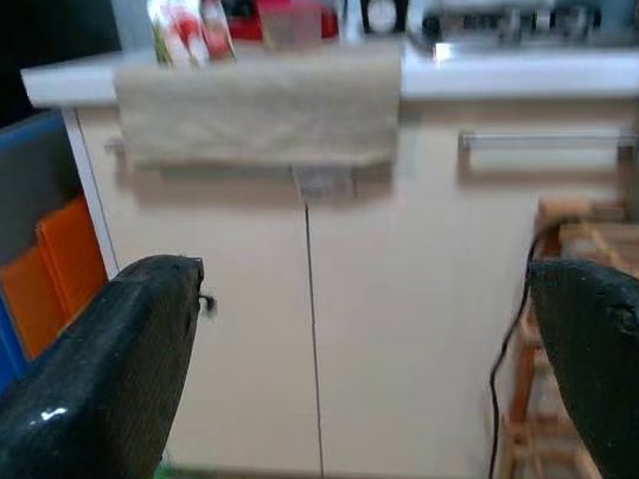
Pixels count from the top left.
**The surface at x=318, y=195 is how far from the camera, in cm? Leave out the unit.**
59.2

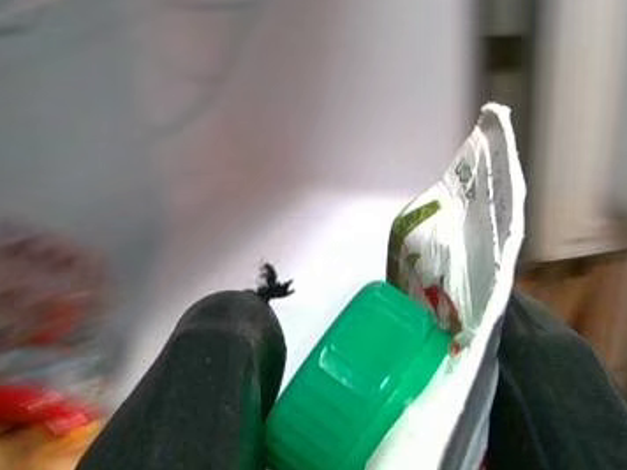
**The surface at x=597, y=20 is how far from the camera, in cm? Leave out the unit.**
36.9

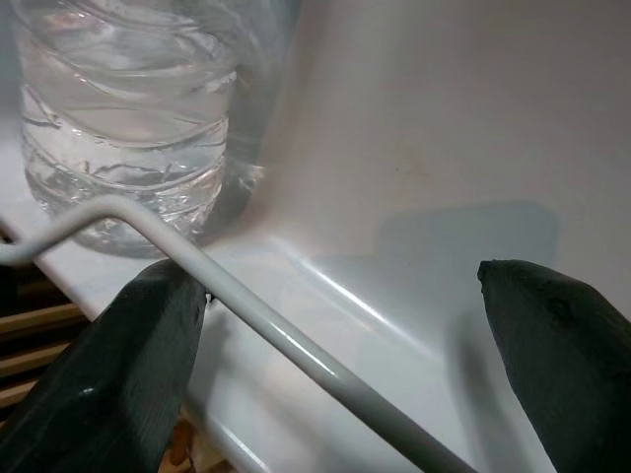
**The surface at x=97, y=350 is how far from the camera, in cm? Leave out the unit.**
6.1

